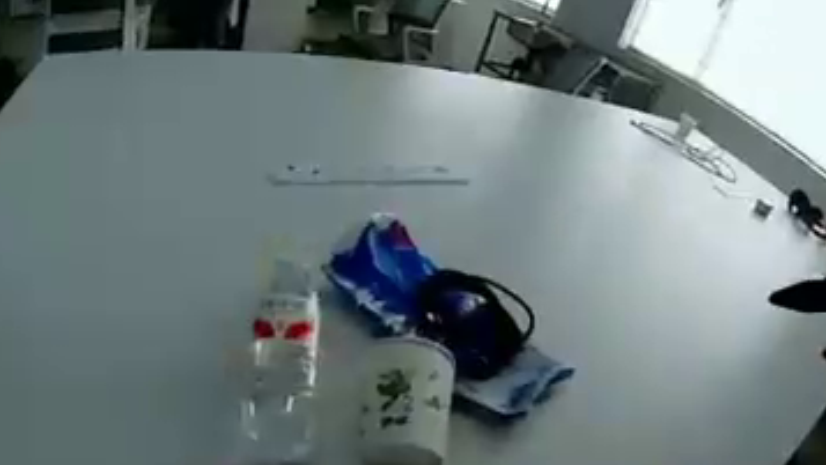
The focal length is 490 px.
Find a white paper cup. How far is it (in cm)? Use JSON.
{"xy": [410, 368], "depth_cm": 31.9}
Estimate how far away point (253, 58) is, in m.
0.94
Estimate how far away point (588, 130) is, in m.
1.22
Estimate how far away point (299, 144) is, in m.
0.66
